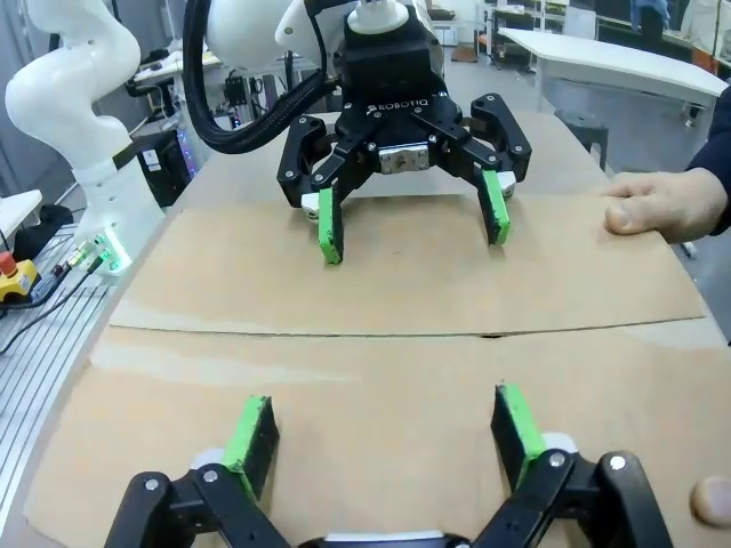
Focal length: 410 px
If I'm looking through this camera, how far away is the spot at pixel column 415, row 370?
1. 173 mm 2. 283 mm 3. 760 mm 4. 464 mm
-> 1.
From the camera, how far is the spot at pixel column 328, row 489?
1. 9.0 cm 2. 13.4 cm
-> 2.
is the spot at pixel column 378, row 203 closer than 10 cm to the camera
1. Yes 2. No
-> 2.
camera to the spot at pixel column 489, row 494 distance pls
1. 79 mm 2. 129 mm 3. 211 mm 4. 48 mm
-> 2.
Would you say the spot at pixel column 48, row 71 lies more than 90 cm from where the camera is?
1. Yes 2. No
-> 2.
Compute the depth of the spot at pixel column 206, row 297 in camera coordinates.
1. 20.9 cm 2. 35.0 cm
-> 1.
